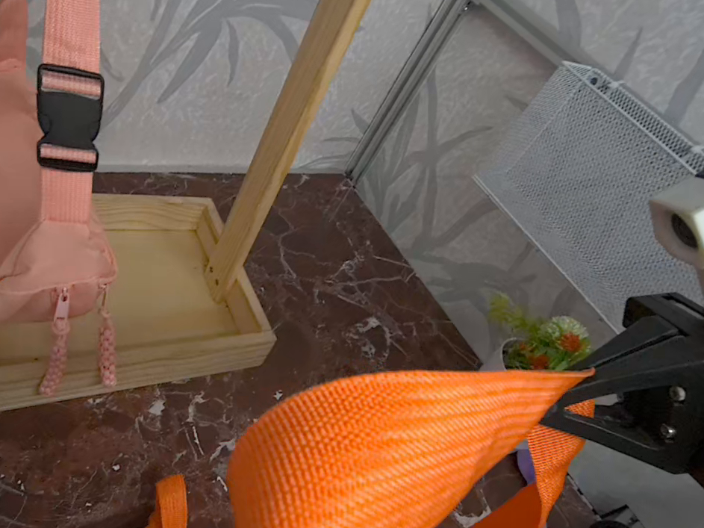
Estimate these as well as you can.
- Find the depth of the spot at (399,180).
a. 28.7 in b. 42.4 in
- b
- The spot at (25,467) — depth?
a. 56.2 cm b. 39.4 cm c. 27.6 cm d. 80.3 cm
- b
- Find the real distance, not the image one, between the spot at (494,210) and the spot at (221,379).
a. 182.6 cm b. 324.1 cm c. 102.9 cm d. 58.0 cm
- d
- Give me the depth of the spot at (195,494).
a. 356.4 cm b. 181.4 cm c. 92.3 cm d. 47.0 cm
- d
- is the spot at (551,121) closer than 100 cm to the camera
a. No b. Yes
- b
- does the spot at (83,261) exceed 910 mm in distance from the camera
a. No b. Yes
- a
